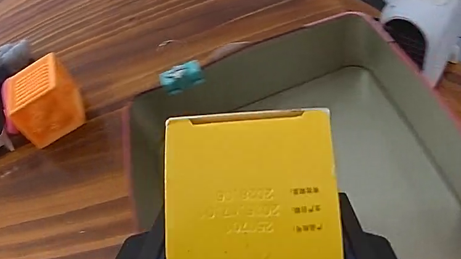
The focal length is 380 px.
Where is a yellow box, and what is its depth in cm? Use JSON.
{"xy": [250, 185], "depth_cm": 9.0}
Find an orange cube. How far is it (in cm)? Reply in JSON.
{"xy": [45, 107], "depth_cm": 28.5}
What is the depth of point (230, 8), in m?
0.376
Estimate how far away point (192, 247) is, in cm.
8.7
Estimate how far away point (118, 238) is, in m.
0.243
